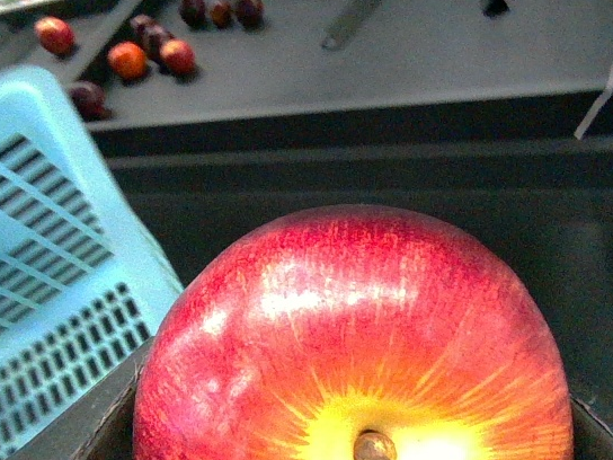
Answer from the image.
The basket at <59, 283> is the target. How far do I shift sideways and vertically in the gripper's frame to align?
22.9 cm left, 15.4 cm down
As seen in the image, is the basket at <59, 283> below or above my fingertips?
above
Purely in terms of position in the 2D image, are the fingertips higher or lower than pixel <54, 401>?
higher
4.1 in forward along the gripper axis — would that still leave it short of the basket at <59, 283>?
yep
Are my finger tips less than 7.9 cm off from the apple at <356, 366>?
yep
